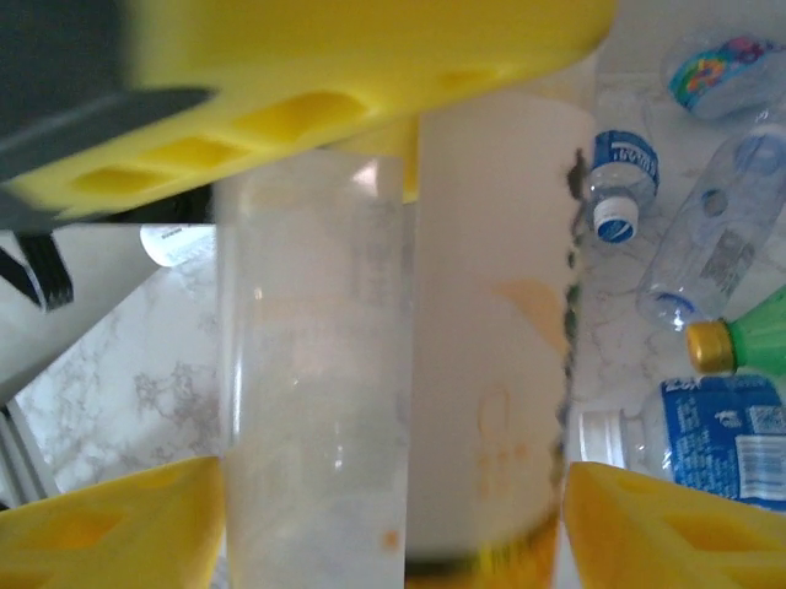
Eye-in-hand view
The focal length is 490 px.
the green bottle ahead of fingertips along the tool axis:
15.7 cm
side shift to align with the green bottle:
right by 19.2 cm
